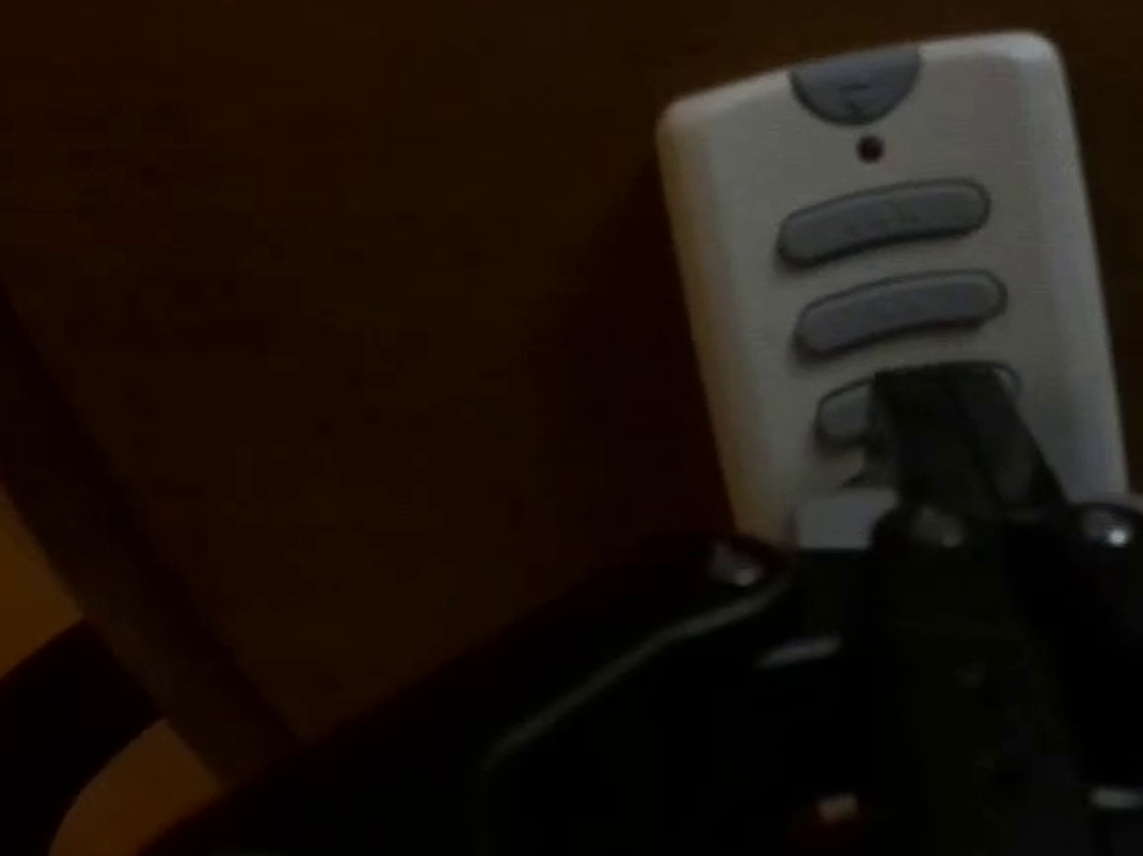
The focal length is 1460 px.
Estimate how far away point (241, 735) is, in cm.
21.6
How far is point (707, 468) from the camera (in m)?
0.204
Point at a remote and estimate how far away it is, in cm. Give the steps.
Location: (867, 172)
Edges: (691, 320), (1094, 254)
Apparent size = sqrt((1094 - 691)^2 + (320 - 254)^2) = 408 px
Real size ≈ 4.9 cm
Depth = focal length * real size / apparent size = 1460 * 4.9 / 408 = 17.5 cm
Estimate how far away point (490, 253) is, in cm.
19.9
